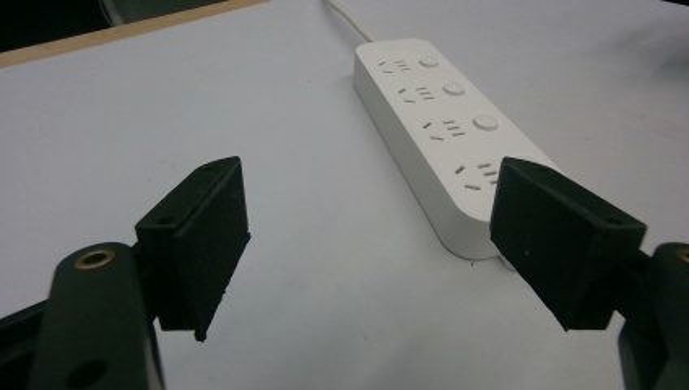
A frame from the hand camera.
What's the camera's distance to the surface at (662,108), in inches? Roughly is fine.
roughly 12 in

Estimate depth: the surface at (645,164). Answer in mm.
roughly 241 mm

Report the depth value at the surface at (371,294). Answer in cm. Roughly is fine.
roughly 17 cm

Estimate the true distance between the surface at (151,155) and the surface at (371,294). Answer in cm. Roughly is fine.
roughly 18 cm

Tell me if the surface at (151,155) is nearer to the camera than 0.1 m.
no

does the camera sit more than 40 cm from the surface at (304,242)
no

